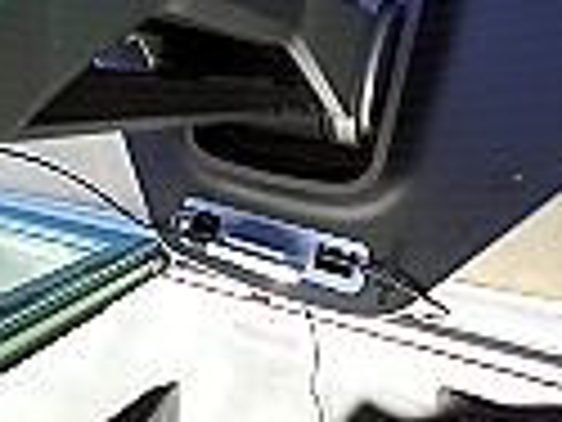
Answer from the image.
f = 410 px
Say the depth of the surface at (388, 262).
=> 40.1 centimetres
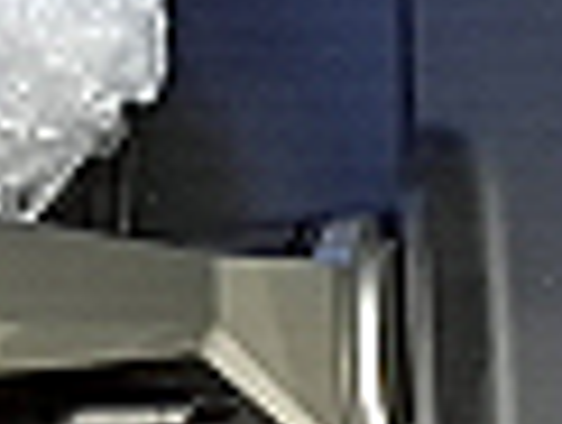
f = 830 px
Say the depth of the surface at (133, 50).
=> 42.2 centimetres
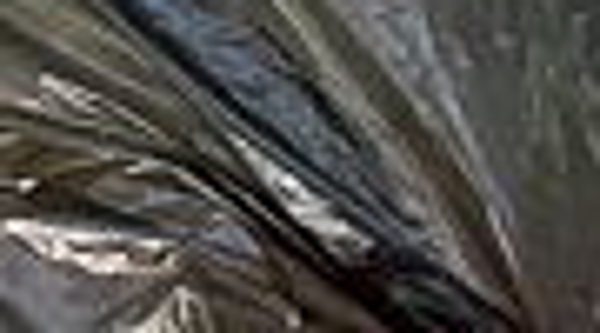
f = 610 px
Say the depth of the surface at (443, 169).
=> 12.0 centimetres
